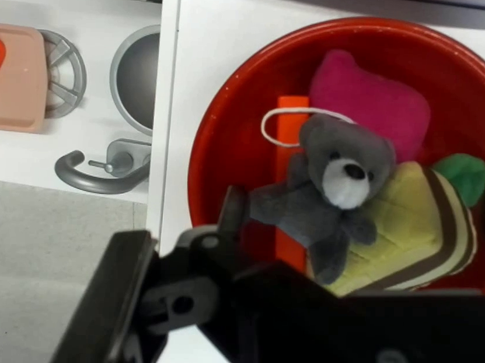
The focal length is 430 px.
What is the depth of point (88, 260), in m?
1.184
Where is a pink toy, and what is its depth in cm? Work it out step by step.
Position in the image: (377, 101)
Edge pixels: (317, 68), (423, 137)
Size in the image = sqrt((423 - 317)^2 + (137 - 68)^2) = 126 px
True size: about 6.1 cm
Depth = focal length * true size / size in the image = 430 * 6.1 / 126 = 20.8 cm
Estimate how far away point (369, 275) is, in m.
0.188
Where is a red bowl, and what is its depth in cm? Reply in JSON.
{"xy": [401, 50], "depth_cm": 19.7}
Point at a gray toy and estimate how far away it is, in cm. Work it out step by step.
Position in the image: (307, 204)
Edge pixels: (295, 239), (376, 135)
Size in the image = sqrt((376 - 295)^2 + (239 - 135)^2) = 132 px
True size: about 5.7 cm
Depth = focal length * true size / size in the image = 430 * 5.7 / 132 = 18.6 cm
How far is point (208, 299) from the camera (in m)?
0.116
